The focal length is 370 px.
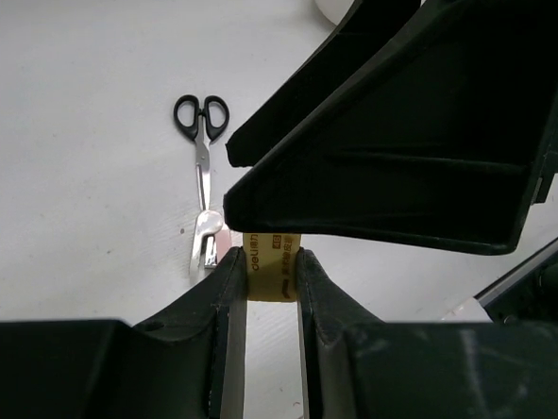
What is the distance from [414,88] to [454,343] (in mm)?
77

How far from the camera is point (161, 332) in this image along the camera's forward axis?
0.07 meters

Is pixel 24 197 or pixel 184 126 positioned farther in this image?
pixel 184 126

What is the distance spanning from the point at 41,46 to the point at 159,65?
0.438ft

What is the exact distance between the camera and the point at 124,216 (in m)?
0.37

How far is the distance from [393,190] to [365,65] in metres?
0.03

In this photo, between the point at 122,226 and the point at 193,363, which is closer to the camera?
the point at 193,363

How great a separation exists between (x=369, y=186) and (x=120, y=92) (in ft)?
1.35

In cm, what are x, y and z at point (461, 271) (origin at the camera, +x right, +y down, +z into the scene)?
(21.0, 7.1, 41.5)

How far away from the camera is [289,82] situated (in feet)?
0.48

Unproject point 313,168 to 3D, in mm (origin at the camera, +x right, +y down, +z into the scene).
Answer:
(10, -11, 101)

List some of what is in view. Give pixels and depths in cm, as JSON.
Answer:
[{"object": "small yellow eraser", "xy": [270, 266], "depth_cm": 13.8}]

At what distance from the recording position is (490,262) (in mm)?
429

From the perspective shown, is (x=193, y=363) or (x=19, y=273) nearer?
(x=193, y=363)

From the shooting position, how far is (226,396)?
0.293 ft

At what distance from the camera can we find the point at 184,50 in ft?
1.58

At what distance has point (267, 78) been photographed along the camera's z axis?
0.49 metres

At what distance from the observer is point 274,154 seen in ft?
0.33
